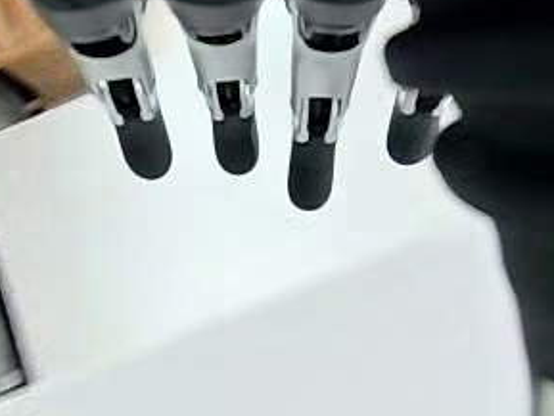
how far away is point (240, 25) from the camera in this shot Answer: about 132 mm
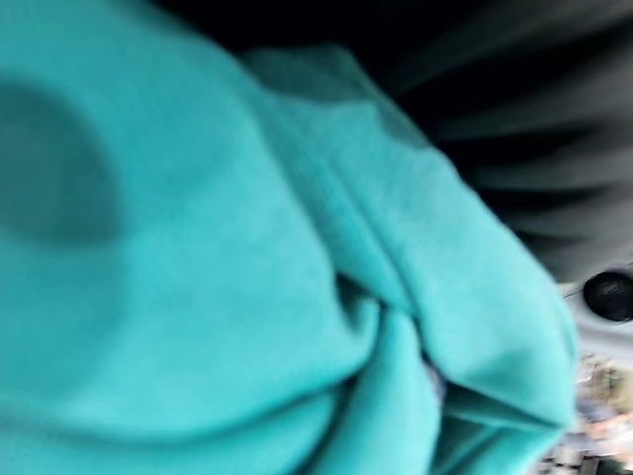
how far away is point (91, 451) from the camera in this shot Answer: about 41 mm
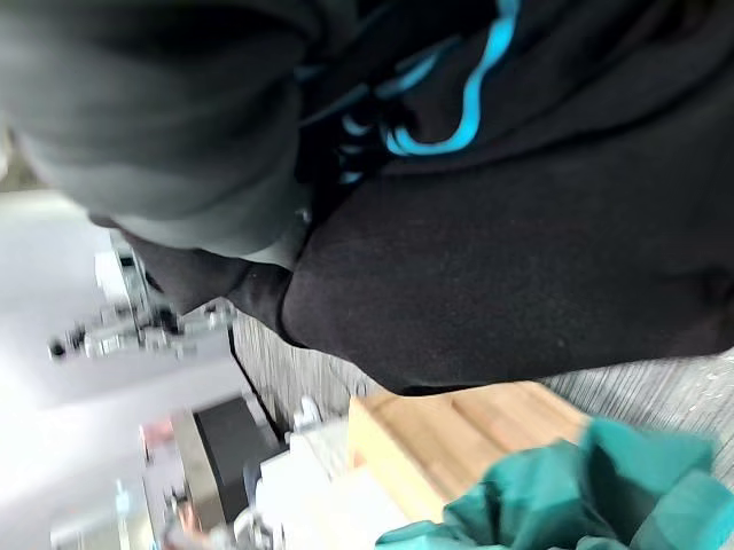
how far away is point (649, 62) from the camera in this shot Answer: about 76 mm
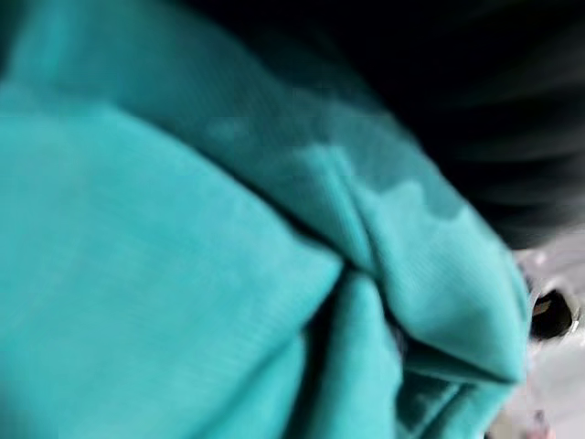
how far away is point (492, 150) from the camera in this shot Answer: about 63 mm
